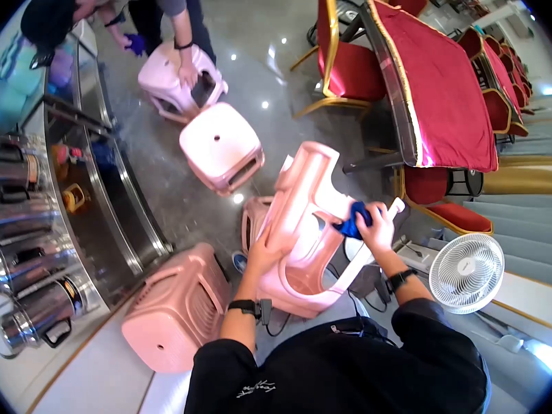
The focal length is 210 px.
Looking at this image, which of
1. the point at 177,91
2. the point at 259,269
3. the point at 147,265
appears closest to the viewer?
the point at 259,269

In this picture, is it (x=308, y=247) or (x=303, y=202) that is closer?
(x=303, y=202)

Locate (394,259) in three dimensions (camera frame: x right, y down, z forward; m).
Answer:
(0.298, 0.131, 0.464)

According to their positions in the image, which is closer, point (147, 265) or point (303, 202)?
point (303, 202)

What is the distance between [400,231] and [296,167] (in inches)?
49.91

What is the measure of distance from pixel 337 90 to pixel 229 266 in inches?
50.38

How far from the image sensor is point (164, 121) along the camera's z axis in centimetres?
115.7

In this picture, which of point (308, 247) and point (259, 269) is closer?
point (259, 269)

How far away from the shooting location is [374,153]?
1.238 m

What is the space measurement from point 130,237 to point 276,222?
1072mm

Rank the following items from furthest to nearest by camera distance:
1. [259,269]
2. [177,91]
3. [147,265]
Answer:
1. [147,265]
2. [177,91]
3. [259,269]

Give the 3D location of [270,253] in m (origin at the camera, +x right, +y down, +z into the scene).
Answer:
(-0.015, 0.128, 0.575)

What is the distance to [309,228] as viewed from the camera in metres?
0.926

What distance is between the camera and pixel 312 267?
90.9 cm

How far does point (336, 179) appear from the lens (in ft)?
4.691

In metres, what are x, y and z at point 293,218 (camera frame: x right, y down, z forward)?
(0.049, 0.031, 0.587)

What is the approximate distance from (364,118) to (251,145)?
95.8 cm

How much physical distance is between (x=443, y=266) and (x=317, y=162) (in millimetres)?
660

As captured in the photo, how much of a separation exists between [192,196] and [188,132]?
0.514 metres

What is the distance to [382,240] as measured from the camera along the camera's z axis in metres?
0.498

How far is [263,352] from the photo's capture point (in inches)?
22.68

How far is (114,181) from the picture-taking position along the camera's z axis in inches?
40.58

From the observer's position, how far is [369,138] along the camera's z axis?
4.535ft
